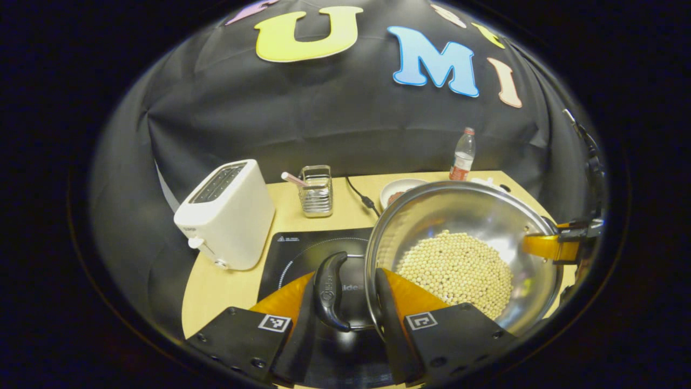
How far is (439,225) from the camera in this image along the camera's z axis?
23.5 centimetres

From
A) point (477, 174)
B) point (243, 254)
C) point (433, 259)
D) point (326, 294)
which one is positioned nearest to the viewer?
point (326, 294)

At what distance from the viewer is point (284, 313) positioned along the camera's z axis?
0.246ft

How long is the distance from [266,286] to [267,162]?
0.436m

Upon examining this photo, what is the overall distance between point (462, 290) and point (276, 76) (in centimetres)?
64.3

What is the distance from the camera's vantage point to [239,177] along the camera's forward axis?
0.294 metres

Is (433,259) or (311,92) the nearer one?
(433,259)

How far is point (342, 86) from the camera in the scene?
40.2 centimetres

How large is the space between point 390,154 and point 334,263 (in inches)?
20.01

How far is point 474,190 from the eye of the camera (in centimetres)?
21.7

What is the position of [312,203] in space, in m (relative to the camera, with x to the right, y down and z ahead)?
(-0.080, 0.017, 0.420)

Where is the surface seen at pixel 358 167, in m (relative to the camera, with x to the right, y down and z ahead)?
(0.046, -0.114, 0.581)

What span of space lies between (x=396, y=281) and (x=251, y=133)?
21.52 inches

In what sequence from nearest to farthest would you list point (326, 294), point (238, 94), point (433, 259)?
point (326, 294) < point (433, 259) < point (238, 94)

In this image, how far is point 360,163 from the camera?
1.876 ft

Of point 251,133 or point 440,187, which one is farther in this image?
point 251,133

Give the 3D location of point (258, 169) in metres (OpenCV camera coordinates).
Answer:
(-0.206, -0.074, 0.370)

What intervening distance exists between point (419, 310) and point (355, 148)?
1.739 ft

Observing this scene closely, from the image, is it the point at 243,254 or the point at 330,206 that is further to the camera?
the point at 330,206

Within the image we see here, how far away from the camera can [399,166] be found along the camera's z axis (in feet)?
1.933

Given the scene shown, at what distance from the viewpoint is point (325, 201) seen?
0.422 m

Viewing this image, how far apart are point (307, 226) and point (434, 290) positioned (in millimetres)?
328

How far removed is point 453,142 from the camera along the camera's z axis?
20.86 inches
